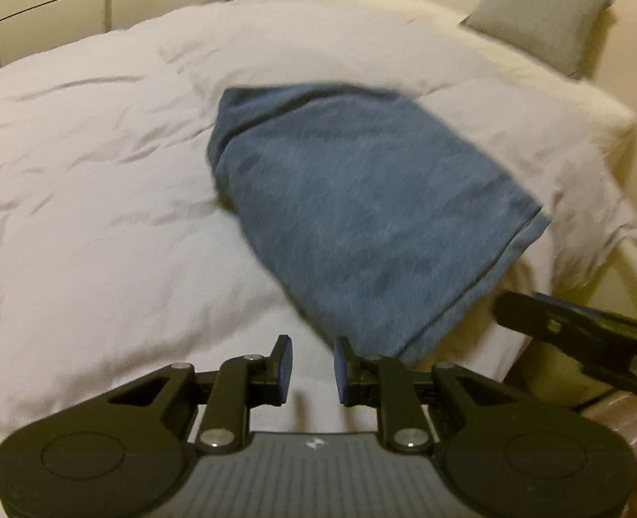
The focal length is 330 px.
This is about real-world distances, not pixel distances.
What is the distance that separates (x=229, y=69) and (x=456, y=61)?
55.4 centimetres

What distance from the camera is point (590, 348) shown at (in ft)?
0.370

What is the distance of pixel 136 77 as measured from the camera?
1.610 ft

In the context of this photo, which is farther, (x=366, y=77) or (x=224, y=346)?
(x=366, y=77)

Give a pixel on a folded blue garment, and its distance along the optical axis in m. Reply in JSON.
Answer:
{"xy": [357, 210], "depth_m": 0.243}

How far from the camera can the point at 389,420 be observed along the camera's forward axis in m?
0.066

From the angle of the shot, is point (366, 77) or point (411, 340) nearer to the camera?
point (411, 340)

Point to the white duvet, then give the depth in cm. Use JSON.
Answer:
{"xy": [77, 179], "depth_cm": 29.5}

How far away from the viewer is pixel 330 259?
8.85 inches

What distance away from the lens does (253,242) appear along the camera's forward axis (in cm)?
23.5

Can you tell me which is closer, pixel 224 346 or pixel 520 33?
pixel 224 346

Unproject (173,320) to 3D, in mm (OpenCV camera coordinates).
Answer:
(-88, 37, 186)

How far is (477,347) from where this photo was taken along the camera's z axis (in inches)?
9.57

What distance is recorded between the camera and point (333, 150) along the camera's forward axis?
0.272 meters

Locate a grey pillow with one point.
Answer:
(543, 14)

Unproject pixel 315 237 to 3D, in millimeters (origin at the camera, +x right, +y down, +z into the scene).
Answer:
(-2, -15, 232)

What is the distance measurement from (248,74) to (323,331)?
447 mm

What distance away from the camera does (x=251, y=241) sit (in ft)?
0.776

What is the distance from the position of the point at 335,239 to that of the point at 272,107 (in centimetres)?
13.7

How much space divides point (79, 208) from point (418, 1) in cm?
116.1
